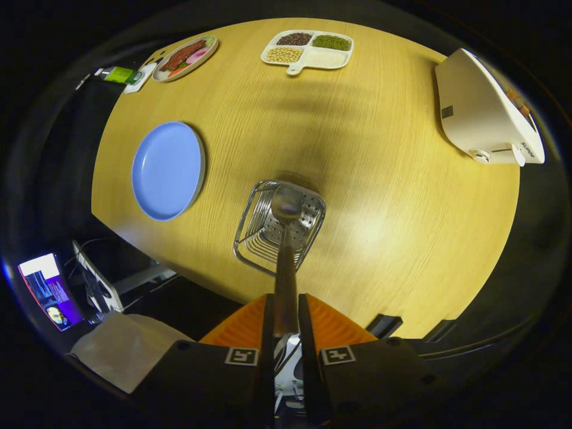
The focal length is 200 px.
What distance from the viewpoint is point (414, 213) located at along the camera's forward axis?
0.769 feet

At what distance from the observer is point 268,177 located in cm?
27.5

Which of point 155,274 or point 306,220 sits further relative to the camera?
point 155,274

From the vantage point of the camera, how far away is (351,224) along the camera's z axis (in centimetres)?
25.7

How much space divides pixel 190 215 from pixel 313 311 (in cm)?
28.7

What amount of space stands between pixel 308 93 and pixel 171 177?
0.951 feet

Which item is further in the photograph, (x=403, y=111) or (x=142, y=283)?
(x=142, y=283)

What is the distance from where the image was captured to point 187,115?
295 millimetres

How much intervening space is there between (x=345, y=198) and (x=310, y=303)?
0.179 meters

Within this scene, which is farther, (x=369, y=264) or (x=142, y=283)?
(x=142, y=283)

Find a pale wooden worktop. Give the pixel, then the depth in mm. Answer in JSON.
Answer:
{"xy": [407, 226], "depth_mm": 239}

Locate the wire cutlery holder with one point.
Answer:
(280, 228)

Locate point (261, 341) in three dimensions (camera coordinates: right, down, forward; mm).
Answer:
(-12, 70, 76)

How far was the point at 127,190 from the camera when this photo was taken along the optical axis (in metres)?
0.357

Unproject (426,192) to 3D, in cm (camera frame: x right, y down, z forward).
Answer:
(20.2, -3.9, 22.6)

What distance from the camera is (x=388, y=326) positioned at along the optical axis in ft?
0.848

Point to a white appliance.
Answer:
[481, 113]

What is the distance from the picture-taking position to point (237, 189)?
0.288 m

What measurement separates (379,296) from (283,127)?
0.331 m

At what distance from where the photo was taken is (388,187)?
24.0 centimetres

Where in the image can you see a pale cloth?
(121, 345)

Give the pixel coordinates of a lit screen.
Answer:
(50, 289)

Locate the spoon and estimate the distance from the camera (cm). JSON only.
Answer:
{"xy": [286, 205], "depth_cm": 26.0}
